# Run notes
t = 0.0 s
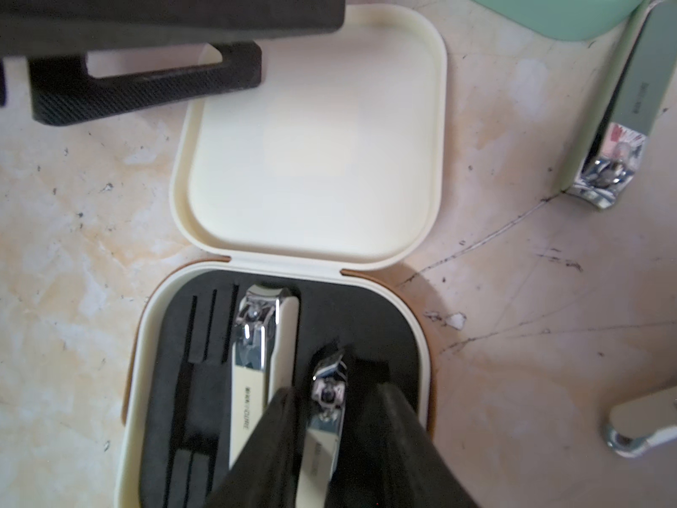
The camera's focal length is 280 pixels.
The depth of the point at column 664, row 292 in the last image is 0.108 meters.
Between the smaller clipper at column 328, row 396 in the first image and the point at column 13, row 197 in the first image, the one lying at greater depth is the point at column 13, row 197 in the first image.
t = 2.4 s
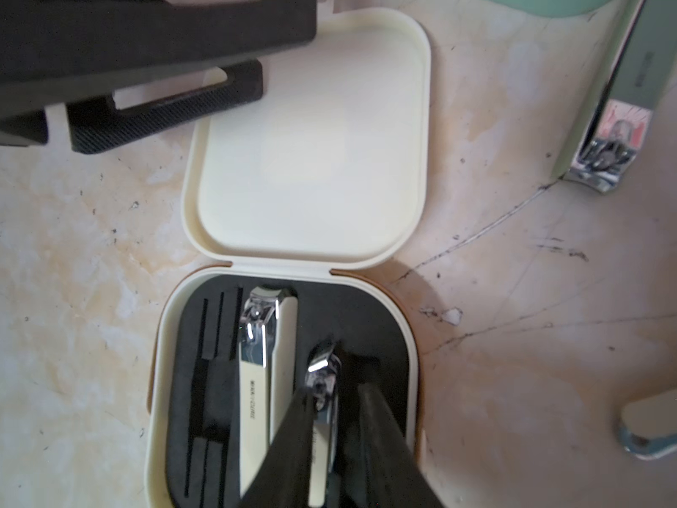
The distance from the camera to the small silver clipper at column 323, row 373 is 0.103 meters.
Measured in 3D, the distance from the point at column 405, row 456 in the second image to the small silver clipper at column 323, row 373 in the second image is 0.040 meters.
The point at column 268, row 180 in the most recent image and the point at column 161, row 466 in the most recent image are 0.125 meters apart.
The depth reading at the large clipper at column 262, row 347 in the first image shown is 0.100 meters.
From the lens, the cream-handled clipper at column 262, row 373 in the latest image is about 0.105 meters away.
